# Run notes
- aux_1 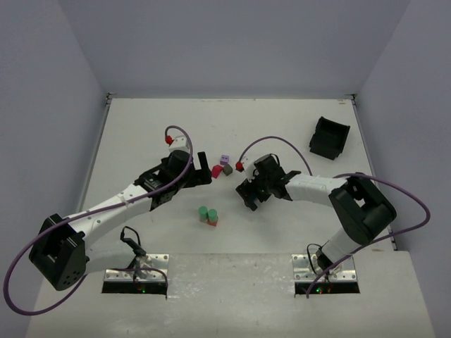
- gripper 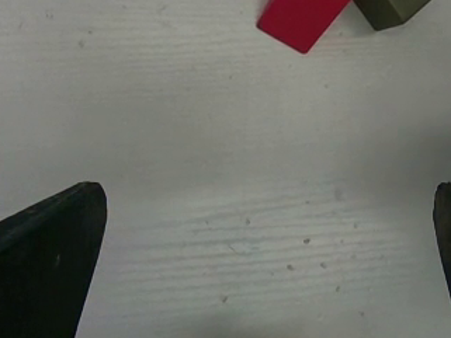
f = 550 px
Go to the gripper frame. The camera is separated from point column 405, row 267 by 29.3 centimetres.
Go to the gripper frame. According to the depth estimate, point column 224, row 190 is 26.9 centimetres from the camera.
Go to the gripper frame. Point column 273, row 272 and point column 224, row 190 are 4.9 centimetres apart.
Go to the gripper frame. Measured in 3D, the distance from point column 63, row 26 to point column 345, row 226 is 16.7 centimetres.
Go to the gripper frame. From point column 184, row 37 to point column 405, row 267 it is 16.9 centimetres.
